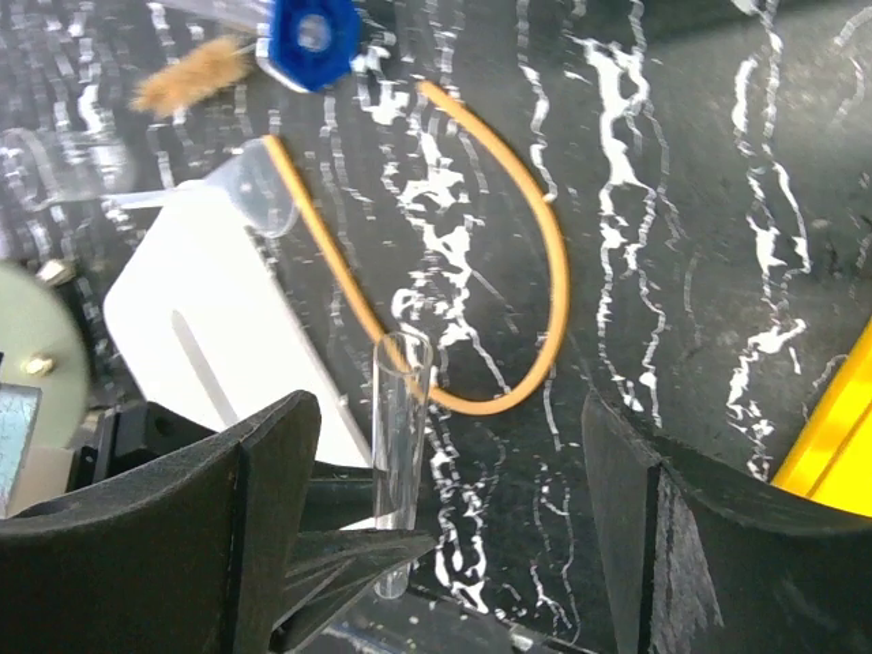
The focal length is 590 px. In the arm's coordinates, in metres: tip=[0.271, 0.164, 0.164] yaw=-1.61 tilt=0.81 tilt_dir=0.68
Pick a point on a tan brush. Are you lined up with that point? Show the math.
Tan brush: at (214, 67)
Spot straight below the gripper: (645, 292)
Gap right in the image ≈ -0.270 m
Gap up in the image ≈ 0.112 m
Image right, in the arm's axes = (cos(yaw), sin(yaw)) = (cos(-1.61), sin(-1.61)) = (-0.039, -0.999)
Image up, in the arm's axes = (-sin(yaw), cos(yaw)) = (0.999, -0.039)
Move = gap right × image right + gap up × image up = -0.270 × (-0.039, -0.999) + 0.112 × (0.999, -0.039) = (0.122, 0.265) m
Goal = tip + move = (0.271, 0.164) + (0.122, 0.265) = (0.393, 0.429) m
Distance to move = √(0.122² + 0.265²) = 0.292 m
Lined up (within 0.02 m)? 0.292 ≥ 0.02, so no
